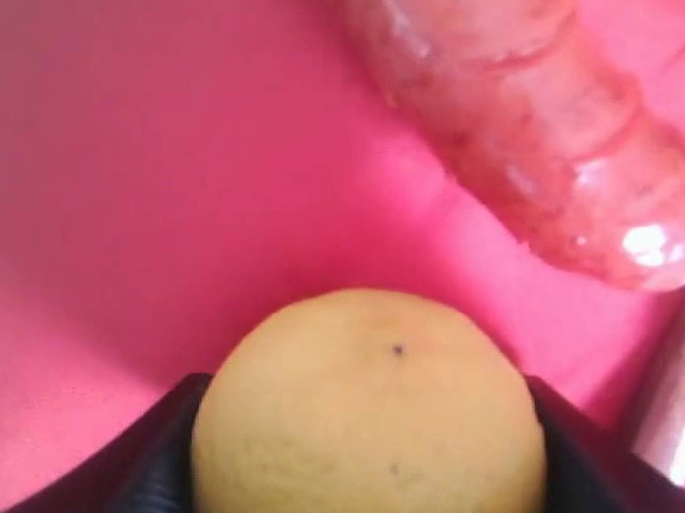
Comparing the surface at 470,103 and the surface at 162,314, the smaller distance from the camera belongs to the surface at 470,103.
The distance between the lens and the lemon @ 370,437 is 79 mm.
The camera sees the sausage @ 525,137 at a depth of 83 mm.
